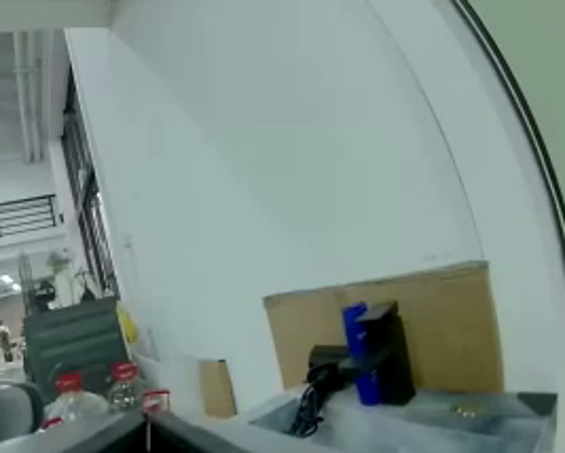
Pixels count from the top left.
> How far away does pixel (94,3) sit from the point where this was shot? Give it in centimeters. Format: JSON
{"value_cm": 135.3}
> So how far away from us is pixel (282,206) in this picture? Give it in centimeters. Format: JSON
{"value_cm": 87.5}
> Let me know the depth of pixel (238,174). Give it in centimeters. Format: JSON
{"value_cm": 98.9}
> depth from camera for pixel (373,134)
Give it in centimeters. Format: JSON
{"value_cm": 65.8}
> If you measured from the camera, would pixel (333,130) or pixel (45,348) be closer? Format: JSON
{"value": "pixel (333,130)"}
